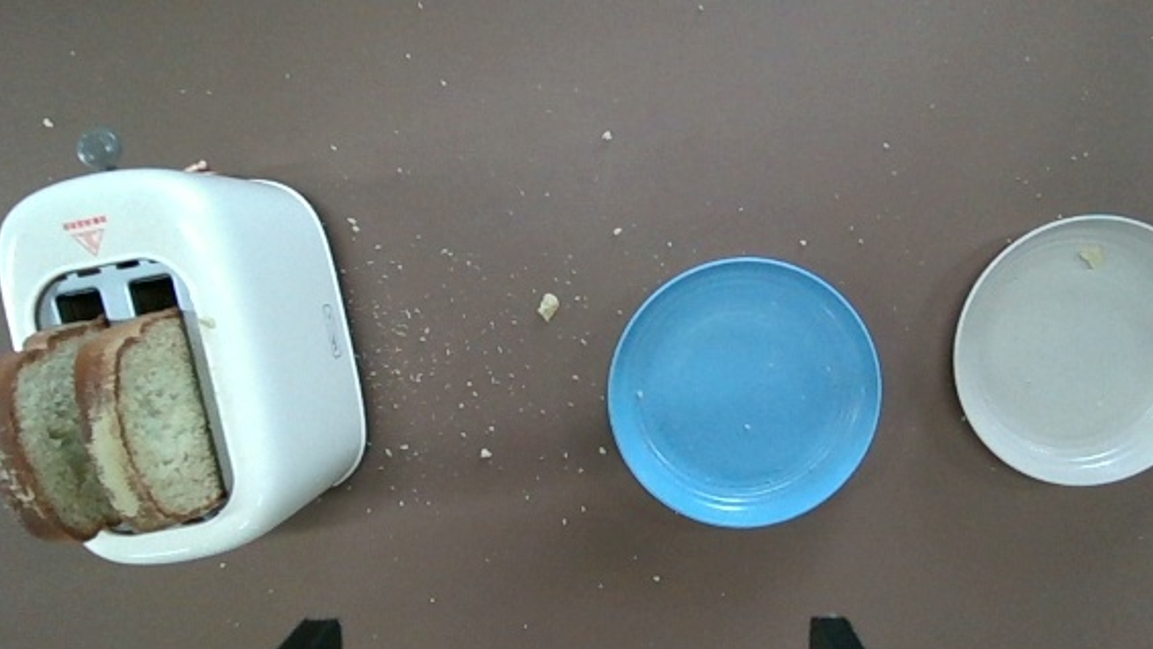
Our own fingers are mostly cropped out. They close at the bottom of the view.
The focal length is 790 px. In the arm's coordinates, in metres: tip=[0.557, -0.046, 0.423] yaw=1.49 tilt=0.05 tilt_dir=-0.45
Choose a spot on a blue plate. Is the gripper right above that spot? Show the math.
Blue plate: pixel (747, 372)
Spot straight below the gripper: (625, 345)
Gap right in the image: about 0.089 m
Gap up in the image: about -0.025 m
Image right, in the arm's axes = (cos(yaw), sin(yaw)) = (cos(1.49), sin(1.49)) = (0.081, 0.997)
Image up, in the arm's axes = (-sin(yaw), cos(yaw)) = (-0.997, 0.081)
Move = gap right * image right + gap up * image up = 0.089 * (0.081, 0.997) + (-0.025) * (-0.997, 0.081) = (0.032, 0.087) m
Goal = tip + move = (0.557, -0.046) + (0.032, 0.087) = (0.589, 0.041) m
Distance to move = sqrt(0.032^2 + 0.087^2) = 0.093 m
Lined up (within 0.02 m)? 0.093 >= 0.02, so no
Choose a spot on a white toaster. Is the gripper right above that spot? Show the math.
White toaster: pixel (121, 243)
Spot straight below the gripper: (625, 345)
Gap right in the image: about -0.267 m
Gap up in the image: about 0.082 m
Image right, in the arm's axes = (cos(yaw), sin(yaw)) = (cos(1.49), sin(1.49)) = (0.081, 0.997)
Image up, in the arm's axes = (-sin(yaw), cos(yaw)) = (-0.997, 0.081)
Move = gap right * image right + gap up * image up = -0.267 * (0.081, 0.997) + 0.082 * (-0.997, 0.081) = (-0.103, -0.260) m
Goal = tip + move = (0.557, -0.046) + (-0.103, -0.260) = (0.454, -0.306) m
Distance to move = sqrt((-0.103)^2 + (-0.260)^2) = 0.280 m
Lined up (within 0.02 m)? 0.280 >= 0.02, so no
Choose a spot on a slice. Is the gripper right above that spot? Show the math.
Slice: pixel (135, 376)
Spot straight below the gripper: (625, 345)
Gap right in the image: about -0.236 m
Gap up in the image: about 0.017 m (measured parallel to the ground, though from here the point appears below the landing spot)
Image right, in the arm's axes = (cos(yaw), sin(yaw)) = (cos(1.49), sin(1.49)) = (0.081, 0.997)
Image up, in the arm's axes = (-sin(yaw), cos(yaw)) = (-0.997, 0.081)
Move = gap right * image right + gap up * image up = -0.236 * (0.081, 0.997) + 0.017 * (-0.997, 0.081) = (-0.036, -0.234) m
Goal = tip + move = (0.557, -0.046) + (-0.036, -0.234) = (0.521, -0.280) m
Distance to move = sqrt((-0.036)^2 + (-0.234)^2) = 0.237 m
Lined up (within 0.02 m)? 0.237 >= 0.02, so no
